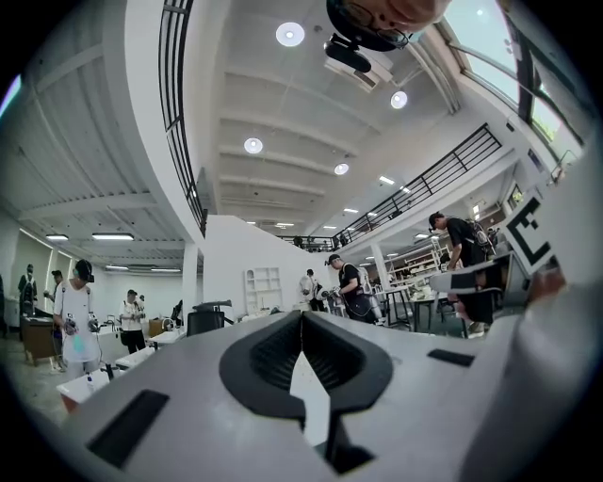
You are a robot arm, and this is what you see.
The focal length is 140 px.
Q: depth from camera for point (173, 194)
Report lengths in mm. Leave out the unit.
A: 1671
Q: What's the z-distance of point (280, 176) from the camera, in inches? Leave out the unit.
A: 273.7
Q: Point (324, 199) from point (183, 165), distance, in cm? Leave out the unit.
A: 788.7
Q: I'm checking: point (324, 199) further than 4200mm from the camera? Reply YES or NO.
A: YES
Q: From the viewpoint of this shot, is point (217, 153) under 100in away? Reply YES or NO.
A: NO
